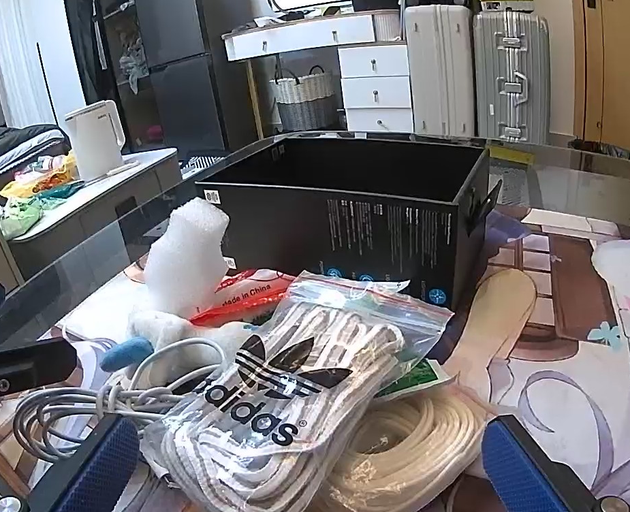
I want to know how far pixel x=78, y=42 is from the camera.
Roughly 2.477 m.
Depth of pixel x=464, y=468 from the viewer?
Roughly 0.148 m.
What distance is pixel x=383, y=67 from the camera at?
Roughly 1.853 m.
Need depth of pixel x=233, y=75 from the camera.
Roughly 2.282 m.
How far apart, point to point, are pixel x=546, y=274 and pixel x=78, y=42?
Roughly 3.364 m.
